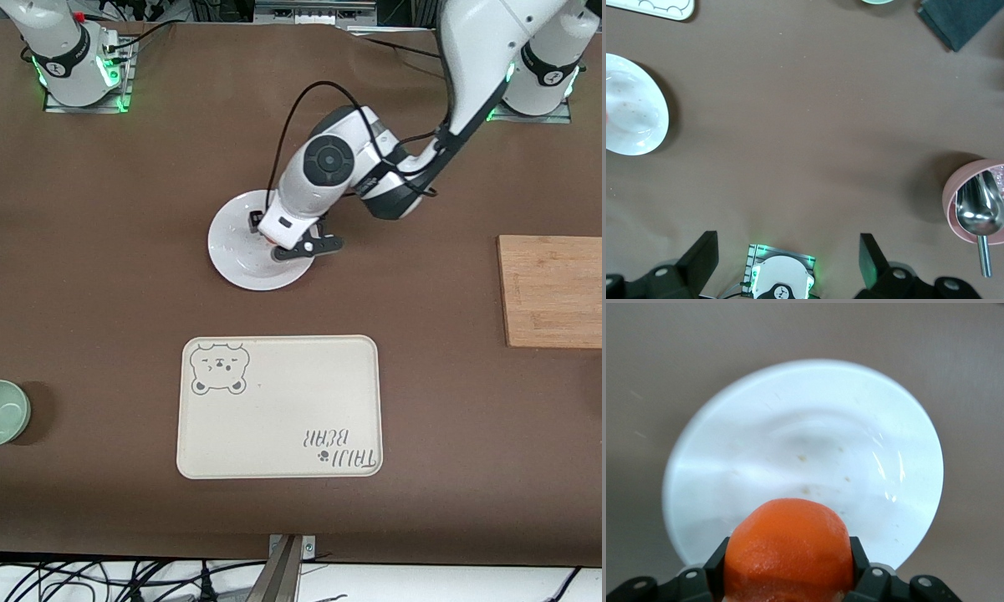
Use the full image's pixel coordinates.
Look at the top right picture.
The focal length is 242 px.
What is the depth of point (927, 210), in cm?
61.3
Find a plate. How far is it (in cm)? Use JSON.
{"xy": [630, 119], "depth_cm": 56.4}
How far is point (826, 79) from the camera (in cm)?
51.0
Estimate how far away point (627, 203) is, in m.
0.662
